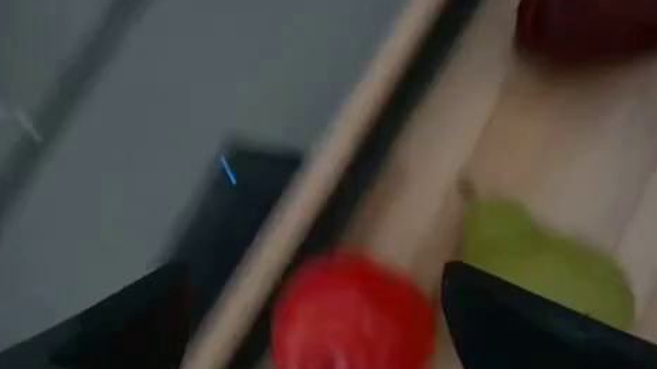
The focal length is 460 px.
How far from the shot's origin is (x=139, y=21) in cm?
133.9

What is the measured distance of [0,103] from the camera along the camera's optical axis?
133.0 cm

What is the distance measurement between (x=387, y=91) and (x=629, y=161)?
0.140 m

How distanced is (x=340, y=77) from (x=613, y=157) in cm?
99.1

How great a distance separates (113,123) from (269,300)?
1.183m

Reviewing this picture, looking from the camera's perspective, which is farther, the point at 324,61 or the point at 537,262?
the point at 324,61

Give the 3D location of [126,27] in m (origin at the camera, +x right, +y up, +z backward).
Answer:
(-0.607, 0.473, -1.340)

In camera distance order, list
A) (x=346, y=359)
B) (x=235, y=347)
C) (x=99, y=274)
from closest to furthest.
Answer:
(x=346, y=359), (x=235, y=347), (x=99, y=274)

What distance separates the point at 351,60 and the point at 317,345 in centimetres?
110.5

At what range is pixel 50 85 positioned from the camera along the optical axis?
1.324 m

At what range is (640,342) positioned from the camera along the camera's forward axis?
0.070 meters

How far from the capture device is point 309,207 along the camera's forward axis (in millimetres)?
278

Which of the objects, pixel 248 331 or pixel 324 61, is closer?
pixel 248 331

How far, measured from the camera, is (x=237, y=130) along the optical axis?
1.219 m

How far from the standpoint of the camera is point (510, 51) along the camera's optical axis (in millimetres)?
296

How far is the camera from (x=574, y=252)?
0.687ft

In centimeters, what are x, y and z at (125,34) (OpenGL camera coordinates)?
(-60.9, 45.0, -133.5)

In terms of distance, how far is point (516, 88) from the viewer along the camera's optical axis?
29.0 cm

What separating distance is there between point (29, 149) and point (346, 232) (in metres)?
1.357

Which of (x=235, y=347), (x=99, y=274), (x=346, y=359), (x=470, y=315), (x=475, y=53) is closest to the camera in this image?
(x=470, y=315)

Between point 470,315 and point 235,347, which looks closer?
point 470,315

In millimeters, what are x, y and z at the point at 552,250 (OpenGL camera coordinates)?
(98, -30, -210)

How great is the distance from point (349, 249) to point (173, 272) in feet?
0.630
